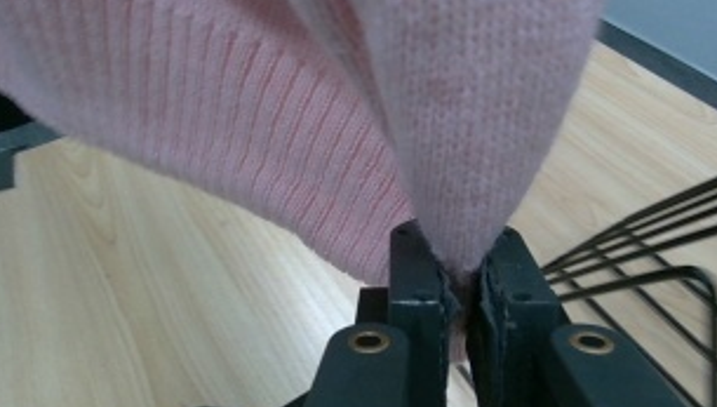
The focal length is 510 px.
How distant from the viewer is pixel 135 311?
327 millimetres

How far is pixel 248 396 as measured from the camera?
283 millimetres

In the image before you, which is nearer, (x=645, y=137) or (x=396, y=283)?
(x=396, y=283)

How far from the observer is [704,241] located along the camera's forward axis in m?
0.326

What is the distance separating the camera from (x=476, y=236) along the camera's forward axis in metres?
0.090

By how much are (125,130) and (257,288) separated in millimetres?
178

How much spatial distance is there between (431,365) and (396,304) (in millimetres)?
11

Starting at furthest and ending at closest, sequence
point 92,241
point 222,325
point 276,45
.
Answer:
point 92,241 > point 222,325 > point 276,45

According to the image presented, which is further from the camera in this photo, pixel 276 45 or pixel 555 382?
pixel 276 45

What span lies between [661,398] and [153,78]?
144 millimetres

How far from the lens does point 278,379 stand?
0.945ft

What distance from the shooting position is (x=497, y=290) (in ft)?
0.265

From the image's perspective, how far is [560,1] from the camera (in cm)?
6.6

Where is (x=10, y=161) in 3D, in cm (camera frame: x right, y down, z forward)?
(-27.6, -3.3, 43.4)

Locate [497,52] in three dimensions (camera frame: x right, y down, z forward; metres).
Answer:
(0.019, -0.021, 0.070)

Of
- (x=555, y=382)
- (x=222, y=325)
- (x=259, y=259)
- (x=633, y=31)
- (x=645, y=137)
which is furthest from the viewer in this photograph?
(x=633, y=31)

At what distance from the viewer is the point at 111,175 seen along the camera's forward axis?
16.33 inches

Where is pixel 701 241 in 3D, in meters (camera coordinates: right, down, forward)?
(0.235, 0.025, 0.326)

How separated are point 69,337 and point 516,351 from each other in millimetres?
319

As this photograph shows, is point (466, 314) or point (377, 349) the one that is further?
point (466, 314)

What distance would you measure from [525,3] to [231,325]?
11.25 inches

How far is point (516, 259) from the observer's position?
0.089 meters
